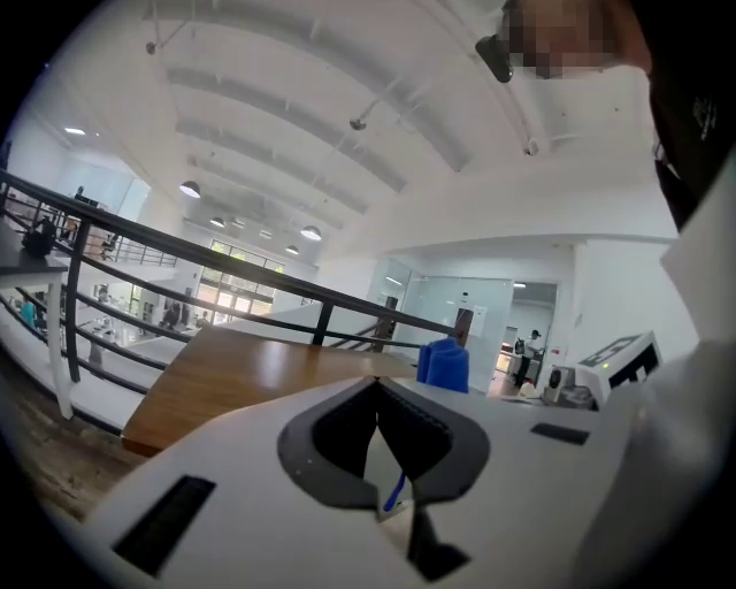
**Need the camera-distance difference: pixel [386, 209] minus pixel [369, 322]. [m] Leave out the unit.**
0.96

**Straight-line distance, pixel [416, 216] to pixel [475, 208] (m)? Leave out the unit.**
1.13

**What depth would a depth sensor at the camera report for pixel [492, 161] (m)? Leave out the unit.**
1.87

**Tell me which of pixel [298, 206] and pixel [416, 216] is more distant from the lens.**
pixel [298, 206]

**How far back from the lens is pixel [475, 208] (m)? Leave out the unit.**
2.03

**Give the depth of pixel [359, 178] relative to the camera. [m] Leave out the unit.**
3.54

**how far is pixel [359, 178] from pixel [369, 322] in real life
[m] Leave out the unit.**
3.18

